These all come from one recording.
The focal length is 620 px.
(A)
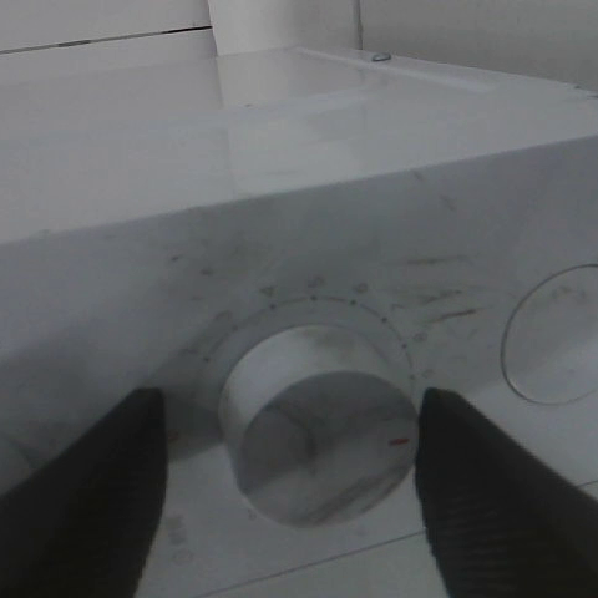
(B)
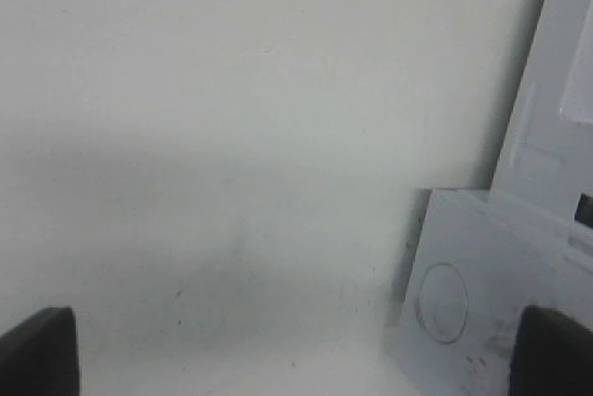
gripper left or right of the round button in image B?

left

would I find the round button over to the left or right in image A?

right

